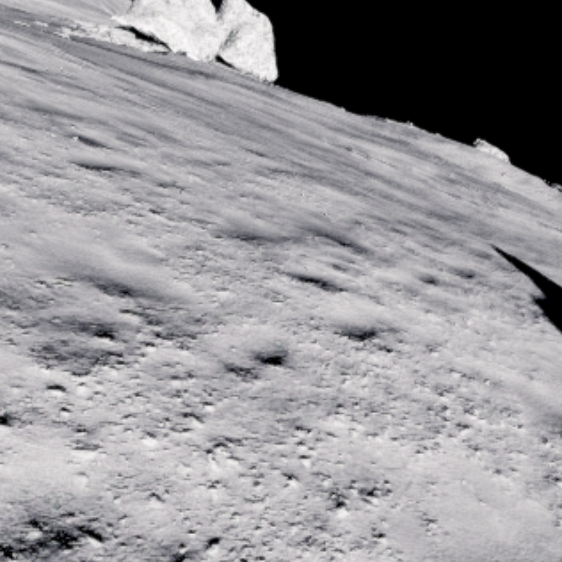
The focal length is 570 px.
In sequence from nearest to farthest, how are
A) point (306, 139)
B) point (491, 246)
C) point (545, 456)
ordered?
point (545, 456) → point (491, 246) → point (306, 139)

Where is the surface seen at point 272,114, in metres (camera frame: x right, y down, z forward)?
(-0.18, -5.45, 18.79)

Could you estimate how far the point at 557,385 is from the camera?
642 centimetres

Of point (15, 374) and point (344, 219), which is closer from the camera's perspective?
point (15, 374)

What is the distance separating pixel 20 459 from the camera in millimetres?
3060

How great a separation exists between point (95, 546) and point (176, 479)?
0.61 meters

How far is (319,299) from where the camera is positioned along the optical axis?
620cm

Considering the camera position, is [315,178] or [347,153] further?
[347,153]

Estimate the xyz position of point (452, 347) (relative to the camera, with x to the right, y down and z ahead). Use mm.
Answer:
(1970, 756, 6316)

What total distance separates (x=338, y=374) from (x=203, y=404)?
4.64 feet

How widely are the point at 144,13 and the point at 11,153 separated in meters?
38.6

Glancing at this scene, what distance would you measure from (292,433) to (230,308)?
1645 millimetres

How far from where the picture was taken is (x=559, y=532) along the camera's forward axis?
3954 mm

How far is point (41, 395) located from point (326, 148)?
45.8 feet

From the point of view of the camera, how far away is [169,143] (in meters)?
9.88

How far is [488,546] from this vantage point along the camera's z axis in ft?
11.7

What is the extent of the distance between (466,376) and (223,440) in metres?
3.12

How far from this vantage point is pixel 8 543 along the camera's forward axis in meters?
2.63

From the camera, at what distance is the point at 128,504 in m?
3.02

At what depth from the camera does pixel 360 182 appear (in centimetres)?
1377

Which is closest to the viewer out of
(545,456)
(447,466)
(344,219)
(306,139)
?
(447,466)

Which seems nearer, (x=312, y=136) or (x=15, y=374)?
(x=15, y=374)

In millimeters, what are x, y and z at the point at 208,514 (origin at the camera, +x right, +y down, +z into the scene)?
(-378, 1270, 3118)
